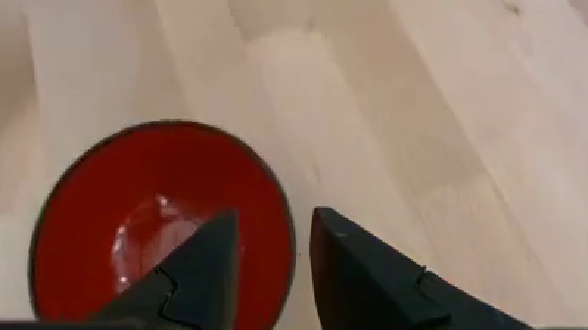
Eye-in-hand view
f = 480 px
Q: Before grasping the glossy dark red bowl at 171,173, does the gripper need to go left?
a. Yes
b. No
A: a
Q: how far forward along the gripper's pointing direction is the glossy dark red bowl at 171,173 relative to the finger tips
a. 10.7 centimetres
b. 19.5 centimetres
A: a
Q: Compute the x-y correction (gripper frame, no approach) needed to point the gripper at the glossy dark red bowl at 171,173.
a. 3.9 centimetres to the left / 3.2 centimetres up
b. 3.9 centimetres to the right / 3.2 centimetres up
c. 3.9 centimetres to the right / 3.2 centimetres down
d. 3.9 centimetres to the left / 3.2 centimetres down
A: d
